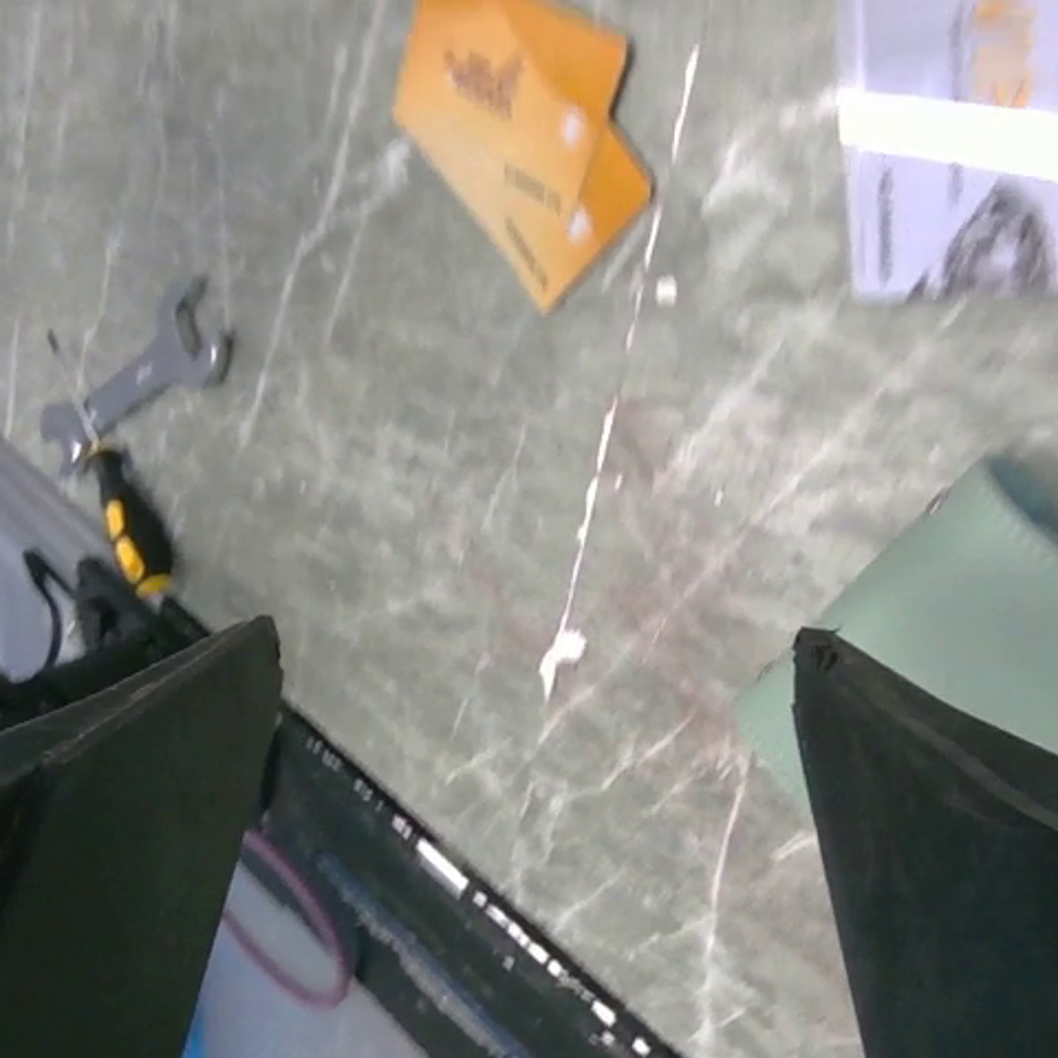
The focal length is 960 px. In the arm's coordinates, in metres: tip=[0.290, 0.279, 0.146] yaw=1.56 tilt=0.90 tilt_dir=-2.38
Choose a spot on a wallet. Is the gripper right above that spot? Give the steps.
Wallet: at (999, 605)
Going straight down, the gripper lands at: (886, 494)
Error right in the image ≈ 0.036 m
Error up in the image ≈ -0.017 m
Image right, in the arm's axes = (cos(yaw), sin(yaw)) = (cos(1.56), sin(1.56)) = (0.011, 1.000)
Image up, in the arm's axes = (-sin(yaw), cos(yaw)) = (-1.000, 0.011)
Move = error right × image right + error up × image up = 0.036 × (0.011, 1.000) + (-0.017) × (-1.000, 0.011) = (0.017, 0.036) m
Target = tip + move = (0.290, 0.279) + (0.017, 0.036) = (0.307, 0.315) m
Distance to move = √(0.017² + 0.036²) = 0.040 m
Lined up (within 0.02 m)? 0.040 ≥ 0.02, so no
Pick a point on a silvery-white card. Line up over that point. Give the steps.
Silvery-white card: at (986, 82)
Going straight down, the gripper lands at: (886, 494)
Error right in the image ≈ 0.018 m
Error up in the image ≈ 0.095 m
Image right, in the arm's axes = (cos(yaw), sin(yaw)) = (cos(1.56), sin(1.56)) = (0.011, 1.000)
Image up, in the arm's axes = (-sin(yaw), cos(yaw)) = (-1.000, 0.011)
Move = error right × image right + error up × image up = 0.018 × (0.011, 1.000) + 0.095 × (-1.000, 0.011) = (-0.095, 0.019) m
Target = tip + move = (0.290, 0.279) + (-0.095, 0.019) = (0.195, 0.298) m
Distance to move = √((-0.095)² + 0.019²) = 0.097 m
Lined up before the move (within 0.02 m)? 0.097 ≥ 0.02, so no
